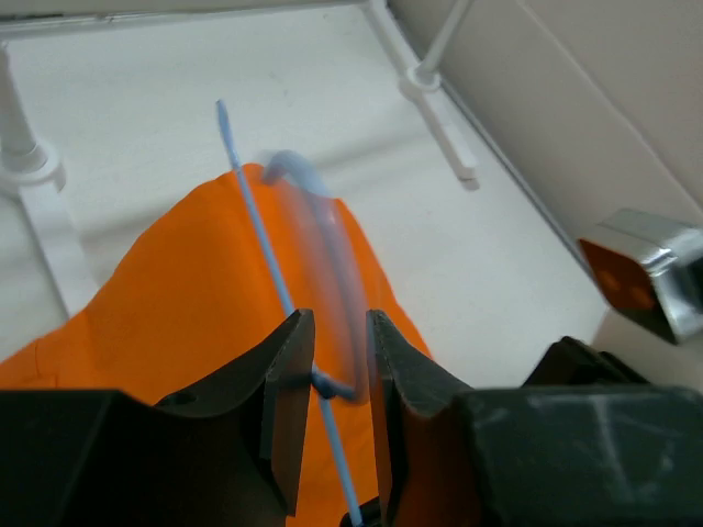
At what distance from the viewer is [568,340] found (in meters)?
0.19

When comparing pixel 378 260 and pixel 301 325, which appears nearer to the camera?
pixel 301 325

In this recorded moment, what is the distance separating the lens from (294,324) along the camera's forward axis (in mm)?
125

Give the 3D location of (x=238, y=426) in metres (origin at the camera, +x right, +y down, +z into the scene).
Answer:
(-0.016, 0.022, 0.060)

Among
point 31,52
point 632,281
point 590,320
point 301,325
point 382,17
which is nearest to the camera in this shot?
point 301,325

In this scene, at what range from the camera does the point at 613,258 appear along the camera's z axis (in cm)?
16.1

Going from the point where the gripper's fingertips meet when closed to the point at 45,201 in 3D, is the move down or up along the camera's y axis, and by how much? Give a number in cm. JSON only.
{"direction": "up", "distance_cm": 7.9}

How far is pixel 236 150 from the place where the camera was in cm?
51.0

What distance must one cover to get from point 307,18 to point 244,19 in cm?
10.1

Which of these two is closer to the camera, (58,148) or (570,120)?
(58,148)

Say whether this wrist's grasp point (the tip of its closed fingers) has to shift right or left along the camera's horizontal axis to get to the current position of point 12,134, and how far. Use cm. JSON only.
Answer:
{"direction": "left", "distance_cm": 28.3}

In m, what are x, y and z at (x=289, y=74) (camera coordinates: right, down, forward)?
(-0.091, -0.272, 0.595)

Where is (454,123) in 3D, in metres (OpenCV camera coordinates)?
(0.147, -0.216, 0.633)

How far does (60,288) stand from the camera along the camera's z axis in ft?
1.20

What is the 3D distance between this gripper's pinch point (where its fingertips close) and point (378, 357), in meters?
0.05

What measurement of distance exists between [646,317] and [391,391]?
13.3 centimetres

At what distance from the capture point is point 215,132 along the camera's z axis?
0.51 m

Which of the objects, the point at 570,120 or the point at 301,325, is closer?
the point at 301,325

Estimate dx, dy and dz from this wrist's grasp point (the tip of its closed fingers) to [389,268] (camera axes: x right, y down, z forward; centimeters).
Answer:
(4.7, -1.8, 36.2)

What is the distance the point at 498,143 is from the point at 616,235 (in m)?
0.61

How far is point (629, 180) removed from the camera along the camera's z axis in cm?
59.1

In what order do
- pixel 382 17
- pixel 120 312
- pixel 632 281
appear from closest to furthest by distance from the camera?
pixel 632 281, pixel 120 312, pixel 382 17

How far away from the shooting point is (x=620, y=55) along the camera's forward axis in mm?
544

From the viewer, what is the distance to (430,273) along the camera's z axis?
52.7 cm

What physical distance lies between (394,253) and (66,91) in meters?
0.41

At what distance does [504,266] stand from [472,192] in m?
0.12

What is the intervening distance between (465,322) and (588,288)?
0.744 feet
